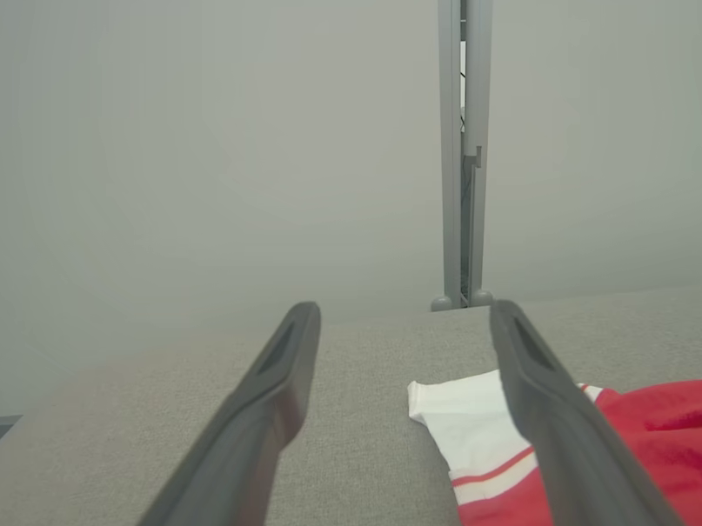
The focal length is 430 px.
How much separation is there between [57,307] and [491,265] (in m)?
0.77

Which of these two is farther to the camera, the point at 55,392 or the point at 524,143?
the point at 524,143

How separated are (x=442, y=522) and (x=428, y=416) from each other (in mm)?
77

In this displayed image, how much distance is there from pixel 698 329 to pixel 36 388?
1.08 meters

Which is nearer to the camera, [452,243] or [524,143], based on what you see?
[524,143]

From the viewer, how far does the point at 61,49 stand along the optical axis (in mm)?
640

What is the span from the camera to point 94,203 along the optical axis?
0.73 meters

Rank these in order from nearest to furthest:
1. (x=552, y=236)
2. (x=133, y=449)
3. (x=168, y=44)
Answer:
1. (x=133, y=449)
2. (x=168, y=44)
3. (x=552, y=236)

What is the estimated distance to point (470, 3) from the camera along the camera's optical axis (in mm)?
604

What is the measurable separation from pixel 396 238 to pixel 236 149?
287 mm

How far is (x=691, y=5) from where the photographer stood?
57.1 cm

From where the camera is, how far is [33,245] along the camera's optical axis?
757 mm

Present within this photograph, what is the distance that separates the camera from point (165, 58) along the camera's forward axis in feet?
2.10

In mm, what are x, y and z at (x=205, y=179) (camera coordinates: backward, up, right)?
(-706, 129, -222)

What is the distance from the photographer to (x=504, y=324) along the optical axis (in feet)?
0.31

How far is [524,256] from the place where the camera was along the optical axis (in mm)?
749

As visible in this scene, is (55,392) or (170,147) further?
(170,147)

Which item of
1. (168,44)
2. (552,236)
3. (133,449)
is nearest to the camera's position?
(133,449)

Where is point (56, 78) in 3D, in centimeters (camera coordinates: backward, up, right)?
(-65.5, 25.8, -40.9)

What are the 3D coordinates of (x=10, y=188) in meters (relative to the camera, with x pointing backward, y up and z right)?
(-0.719, 0.114, -0.520)

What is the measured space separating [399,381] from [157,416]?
8.18 inches

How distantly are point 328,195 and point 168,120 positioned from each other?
0.832 feet

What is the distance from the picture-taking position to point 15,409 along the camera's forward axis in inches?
35.34
